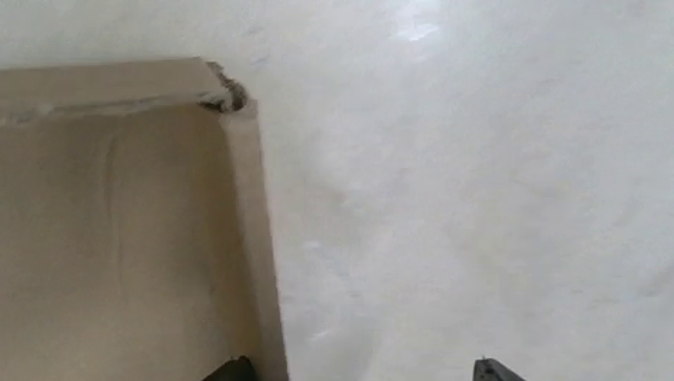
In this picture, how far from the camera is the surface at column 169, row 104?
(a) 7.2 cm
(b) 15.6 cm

b

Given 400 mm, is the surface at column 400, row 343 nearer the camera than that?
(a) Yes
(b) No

a

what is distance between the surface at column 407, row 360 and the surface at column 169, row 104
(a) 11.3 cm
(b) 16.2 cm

a

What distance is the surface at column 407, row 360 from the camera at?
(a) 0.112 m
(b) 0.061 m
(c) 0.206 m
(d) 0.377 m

c

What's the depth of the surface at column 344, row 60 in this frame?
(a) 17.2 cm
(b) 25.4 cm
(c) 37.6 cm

a

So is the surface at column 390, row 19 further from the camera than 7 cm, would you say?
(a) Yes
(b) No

a

